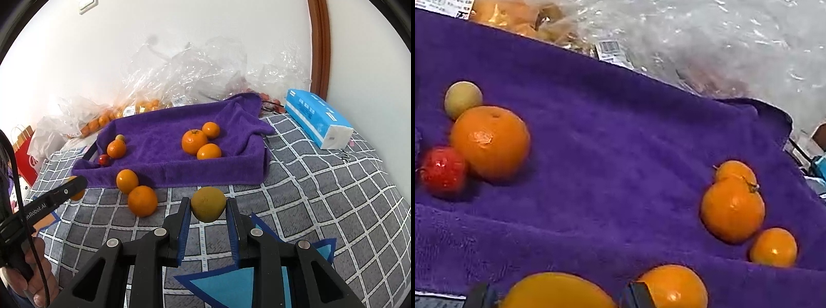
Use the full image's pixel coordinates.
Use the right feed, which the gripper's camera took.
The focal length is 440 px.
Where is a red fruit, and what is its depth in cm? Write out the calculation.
Pixel: (442, 172)
Opposite edges: (443, 146), (443, 196)
Span in pixels = 196 - 146 = 50 px
Actual span ~ 2.3 cm
Depth = focal length * actual span / span in pixels = 440 * 2.3 / 50 = 20.2 cm
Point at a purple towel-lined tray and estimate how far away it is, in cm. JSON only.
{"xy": [602, 130], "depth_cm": 31.9}
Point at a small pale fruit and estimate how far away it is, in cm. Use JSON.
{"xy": [463, 98], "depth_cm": 24.8}
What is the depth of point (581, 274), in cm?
17.4
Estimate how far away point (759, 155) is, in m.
0.354
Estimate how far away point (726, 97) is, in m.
0.425
